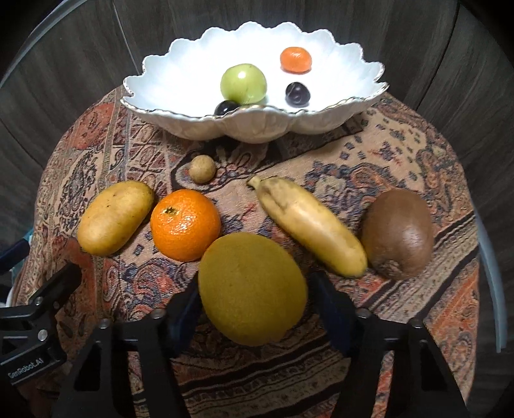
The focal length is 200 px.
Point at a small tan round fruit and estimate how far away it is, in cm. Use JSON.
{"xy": [201, 168], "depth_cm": 14.4}
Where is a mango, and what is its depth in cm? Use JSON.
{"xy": [114, 215], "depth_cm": 11.7}
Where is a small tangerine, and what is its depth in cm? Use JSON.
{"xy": [295, 59], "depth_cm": 19.7}
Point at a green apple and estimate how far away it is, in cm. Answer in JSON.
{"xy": [243, 83], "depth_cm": 15.2}
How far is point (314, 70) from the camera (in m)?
0.21
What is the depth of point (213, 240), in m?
0.12
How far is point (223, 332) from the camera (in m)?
0.08
